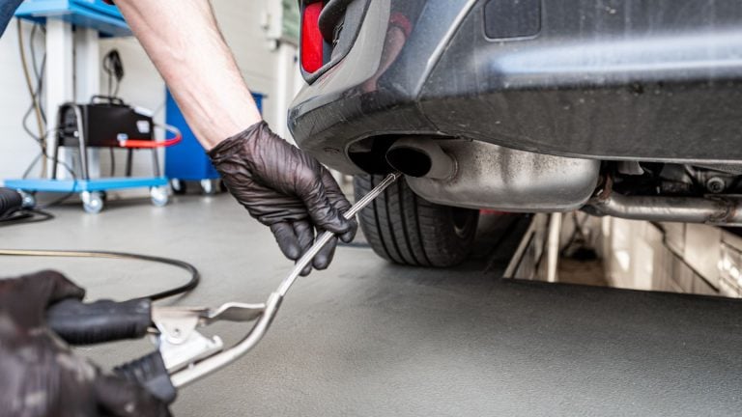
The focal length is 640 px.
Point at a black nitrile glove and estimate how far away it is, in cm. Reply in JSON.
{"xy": [284, 191], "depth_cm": 86.0}
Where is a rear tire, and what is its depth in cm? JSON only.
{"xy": [414, 226], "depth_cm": 134.5}
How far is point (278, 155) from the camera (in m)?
0.83
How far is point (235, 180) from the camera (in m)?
0.86
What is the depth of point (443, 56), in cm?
65.2
